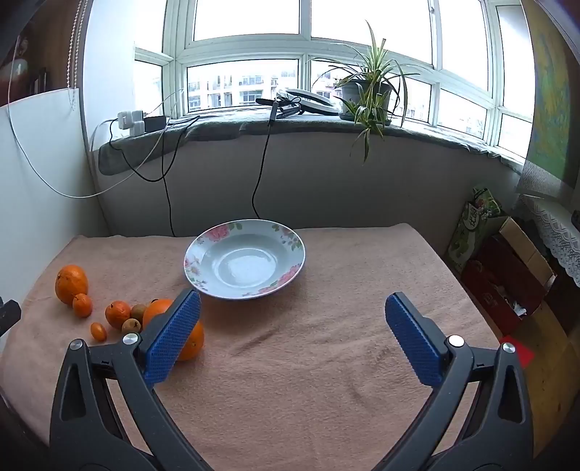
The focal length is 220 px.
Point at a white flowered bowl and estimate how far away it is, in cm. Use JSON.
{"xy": [246, 259], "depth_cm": 34.4}
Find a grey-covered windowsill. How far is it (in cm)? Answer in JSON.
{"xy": [220, 125], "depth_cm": 43.5}
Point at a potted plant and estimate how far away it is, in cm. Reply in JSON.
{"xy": [367, 87], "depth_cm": 39.1}
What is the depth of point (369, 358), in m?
0.200
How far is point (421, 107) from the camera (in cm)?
117.4
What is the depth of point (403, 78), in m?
0.399
